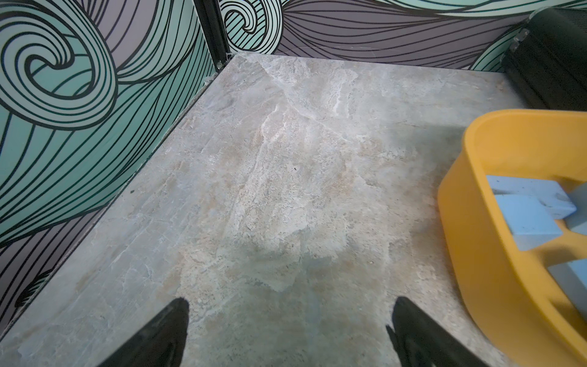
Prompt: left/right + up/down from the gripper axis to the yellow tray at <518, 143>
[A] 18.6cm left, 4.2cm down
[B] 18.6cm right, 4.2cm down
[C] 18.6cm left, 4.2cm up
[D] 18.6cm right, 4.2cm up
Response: D

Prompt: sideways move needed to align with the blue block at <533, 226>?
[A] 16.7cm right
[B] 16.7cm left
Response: A

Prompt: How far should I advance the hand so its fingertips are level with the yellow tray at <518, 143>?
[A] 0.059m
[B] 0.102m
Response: B

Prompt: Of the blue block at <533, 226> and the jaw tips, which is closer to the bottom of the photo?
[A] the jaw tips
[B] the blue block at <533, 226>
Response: A

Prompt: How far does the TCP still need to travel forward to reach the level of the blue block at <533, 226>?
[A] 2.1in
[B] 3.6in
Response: A

